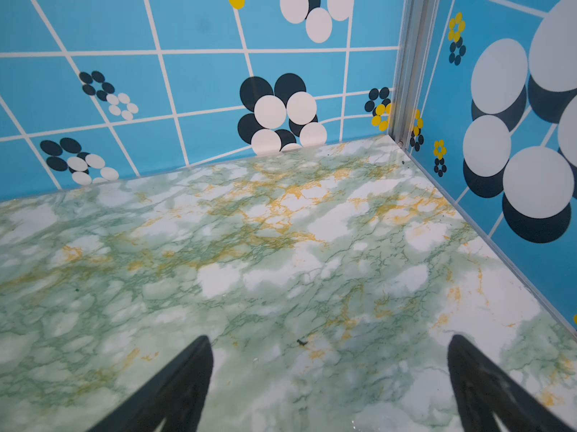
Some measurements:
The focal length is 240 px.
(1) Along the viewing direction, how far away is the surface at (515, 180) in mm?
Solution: Around 254 millimeters.
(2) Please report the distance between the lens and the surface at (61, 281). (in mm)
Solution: The camera is 312 millimeters from the surface at (61, 281).
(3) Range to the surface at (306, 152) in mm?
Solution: Looks like 430 millimeters.
